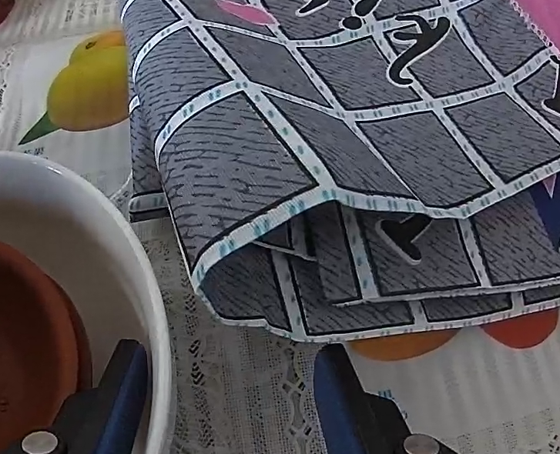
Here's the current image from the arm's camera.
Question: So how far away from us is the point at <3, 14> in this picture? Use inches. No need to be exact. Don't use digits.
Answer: Ten inches

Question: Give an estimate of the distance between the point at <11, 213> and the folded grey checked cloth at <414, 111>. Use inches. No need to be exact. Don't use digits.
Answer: Five inches

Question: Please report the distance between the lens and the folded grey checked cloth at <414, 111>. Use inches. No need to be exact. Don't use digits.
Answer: Six inches

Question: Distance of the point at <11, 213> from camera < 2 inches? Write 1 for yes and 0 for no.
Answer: 0

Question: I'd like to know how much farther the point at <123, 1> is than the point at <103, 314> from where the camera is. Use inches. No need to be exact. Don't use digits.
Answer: Two inches

